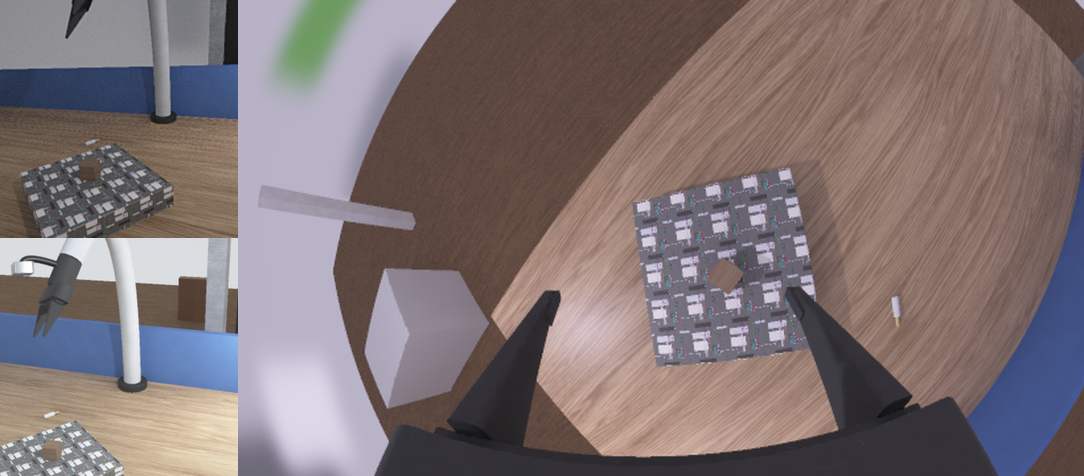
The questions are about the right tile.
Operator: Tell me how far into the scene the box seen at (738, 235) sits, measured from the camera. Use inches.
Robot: 15.4
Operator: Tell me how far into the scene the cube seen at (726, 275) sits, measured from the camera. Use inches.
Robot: 14.2
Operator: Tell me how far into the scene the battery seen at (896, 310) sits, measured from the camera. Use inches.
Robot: 13.4
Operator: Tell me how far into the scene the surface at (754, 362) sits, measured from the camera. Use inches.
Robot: 16.2
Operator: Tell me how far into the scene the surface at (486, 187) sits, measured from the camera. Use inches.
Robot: 69.3
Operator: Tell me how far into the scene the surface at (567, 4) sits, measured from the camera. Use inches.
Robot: 68.6
